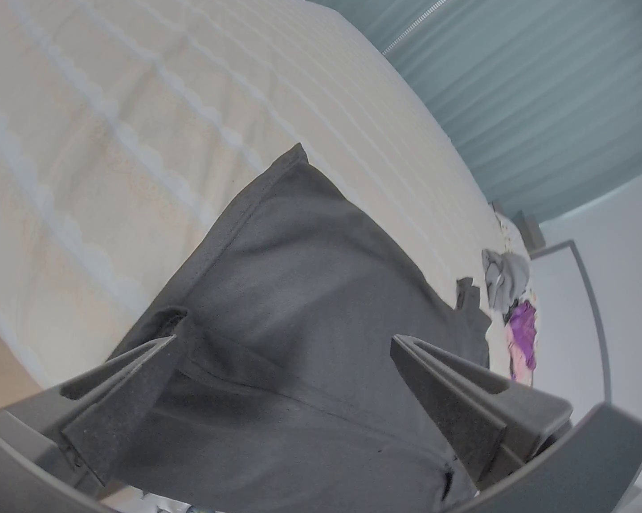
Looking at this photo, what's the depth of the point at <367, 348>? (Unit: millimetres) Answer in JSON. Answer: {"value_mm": 216}
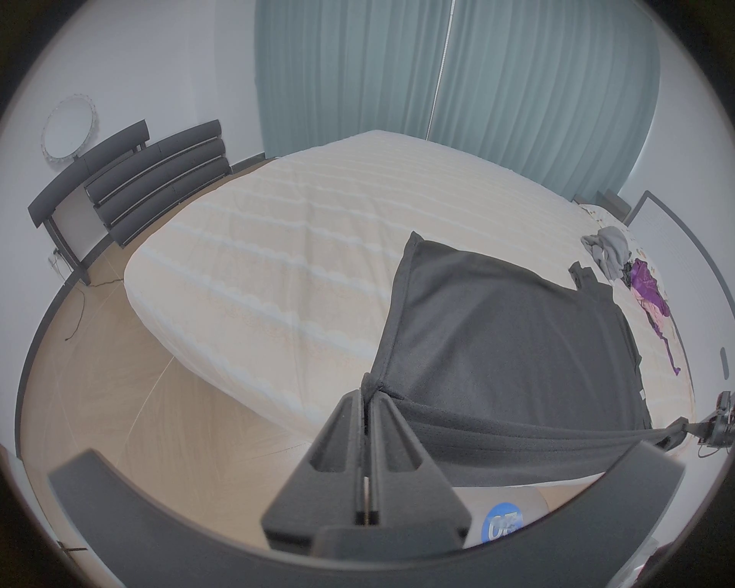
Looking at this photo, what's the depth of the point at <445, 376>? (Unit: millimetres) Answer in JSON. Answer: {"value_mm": 176}
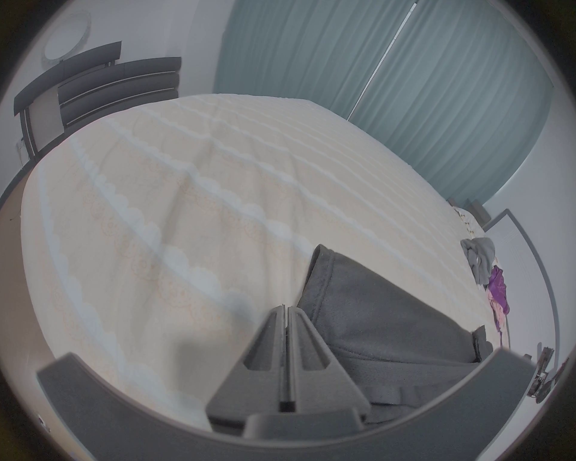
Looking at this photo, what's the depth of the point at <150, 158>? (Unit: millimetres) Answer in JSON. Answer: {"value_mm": 138}
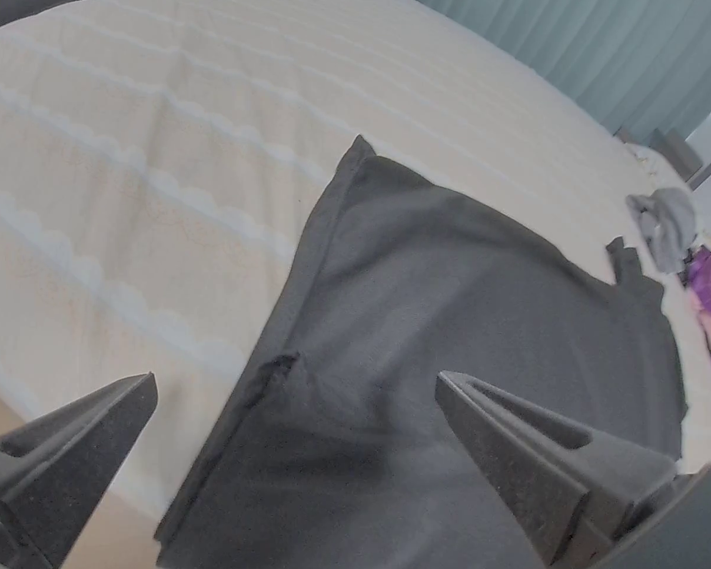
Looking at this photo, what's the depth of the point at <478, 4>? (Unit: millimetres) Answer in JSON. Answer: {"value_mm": 1032}
